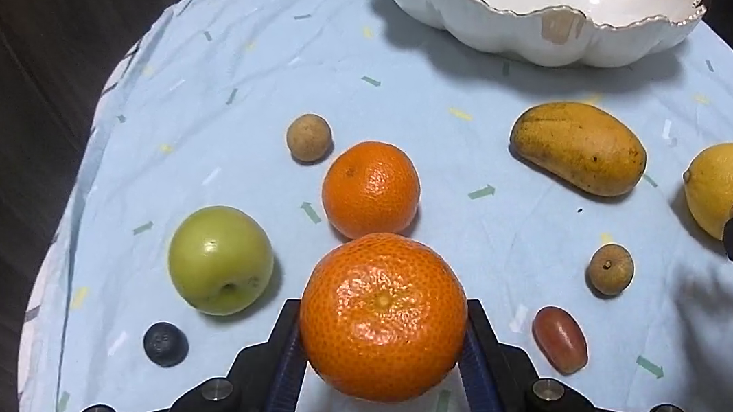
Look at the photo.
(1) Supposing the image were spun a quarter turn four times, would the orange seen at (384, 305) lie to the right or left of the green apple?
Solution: right
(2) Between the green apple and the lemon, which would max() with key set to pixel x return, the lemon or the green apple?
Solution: the lemon
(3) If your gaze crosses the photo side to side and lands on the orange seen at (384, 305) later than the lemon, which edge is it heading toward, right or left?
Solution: left
